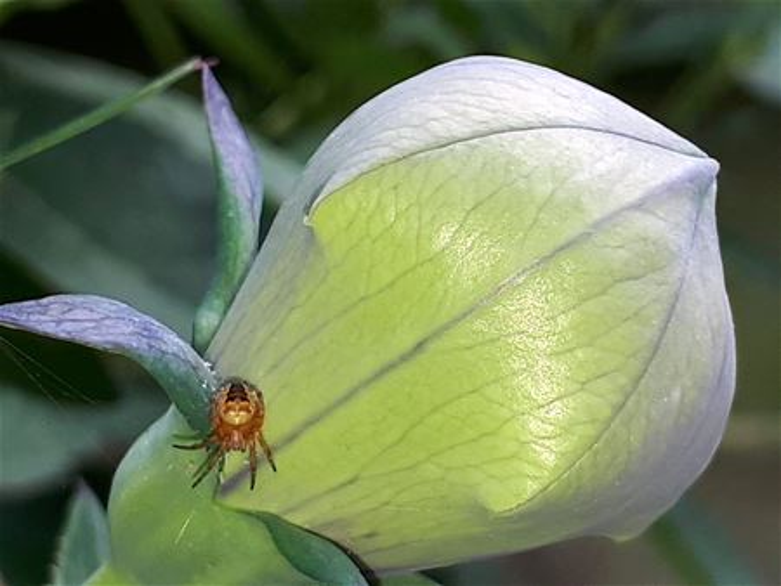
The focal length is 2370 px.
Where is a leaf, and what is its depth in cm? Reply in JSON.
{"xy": [231, 210], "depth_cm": 14.6}
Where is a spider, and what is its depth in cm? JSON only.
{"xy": [233, 429], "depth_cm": 13.4}
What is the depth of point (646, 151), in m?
0.132
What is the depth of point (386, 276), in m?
0.132
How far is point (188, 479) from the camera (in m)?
0.141
